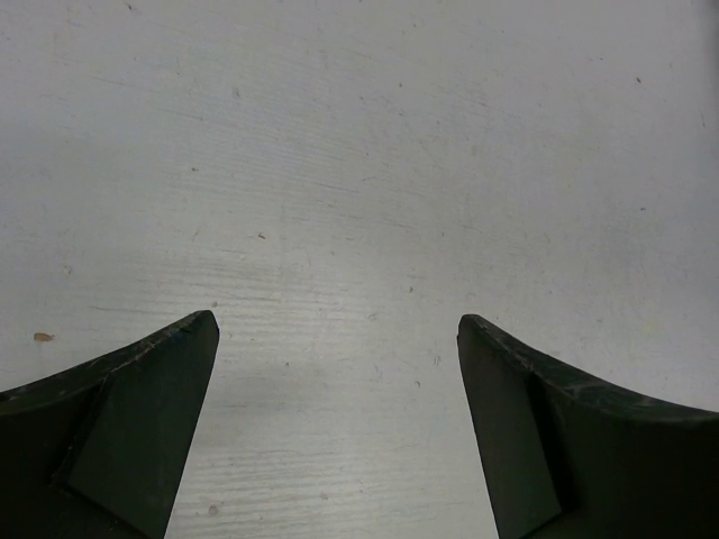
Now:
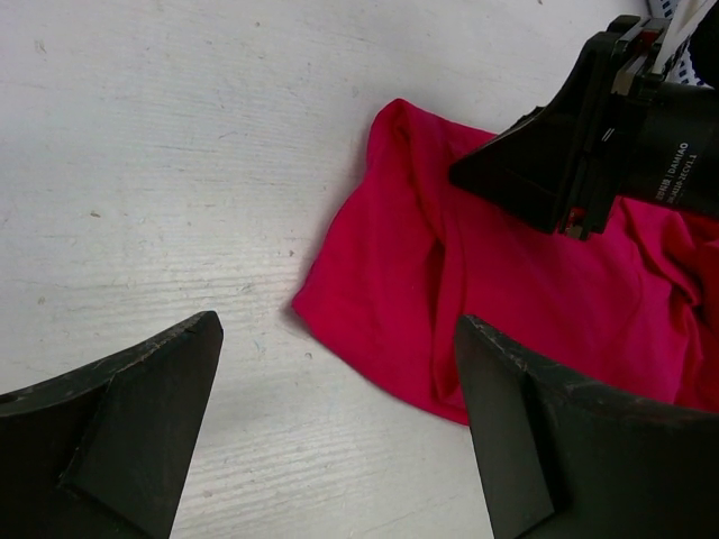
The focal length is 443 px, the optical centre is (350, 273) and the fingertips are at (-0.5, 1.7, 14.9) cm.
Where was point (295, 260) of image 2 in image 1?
[413, 296]
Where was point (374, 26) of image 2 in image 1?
[494, 93]
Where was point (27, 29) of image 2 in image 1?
[228, 78]
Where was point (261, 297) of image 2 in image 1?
[383, 325]
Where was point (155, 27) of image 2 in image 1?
[321, 82]
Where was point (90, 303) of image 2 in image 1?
[250, 312]
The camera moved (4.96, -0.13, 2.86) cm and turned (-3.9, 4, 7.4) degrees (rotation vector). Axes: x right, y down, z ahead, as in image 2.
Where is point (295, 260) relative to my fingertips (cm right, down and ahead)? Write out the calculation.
Same point in image 1: (413, 296)
Lens distortion: small
With the camera's turn undone = (413, 296) rotated by (3.9, -4, -7.4) degrees = (382, 260)
Disparity in x = 382 - 295 = 87 px
Pixels from centre = 382 - 350 = 32 px
Depth = (focal length × move right - pixels from centre × move ahead) / disparity = (443 × 4.96 - 32 × 2.86) / 87 = (2197.28 - 91.52) / 87 = 2105.76 / 87 = 24.2 cm
Right of the camera = (x - centre x) × depth / focal length = (295 - 350) × 24.2 / 443 = -3.0 cm
Down from the camera = (y - centre y) × depth / focal length = (260 - 273) × 24.2 / 443 = -0.7 cm
From the fingertips = (right, down, depth) - fingertips = (-3.0, -0.7, 24.2) - (-0.5, 1.7, 14.9) = (-2.5, -2.4, 9.3) cm
Between the fingers? no
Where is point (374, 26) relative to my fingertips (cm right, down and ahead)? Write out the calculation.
Same point in image 1: (494, 93)
Lens distortion: small
With the camera's turn undone = (494, 93) rotated by (3.9, -4, -7.4) degrees = (438, 45)
Disparity in x = 438 - 374 = 64 px
Pixels from centre = 438 - 350 = 88 px
Depth = (focal length × move right - pixels from centre × move ahead) / disparity = (443 × 4.96 - 88 × 2.86) / 64 = (2197.28 - 251.68) / 64 = 1945.6 / 64 = 30.4 cm
Right of the camera ≈ 1.6 cm
Down from the camera ≈ -17.1 cm
From the fingertips = (right, down, depth) - fingertips = (1.6, -17.1, 30.4) - (-0.5, 1.7, 14.9) = (2.1, -18.8, 15.5) cm
Between the fingers? no
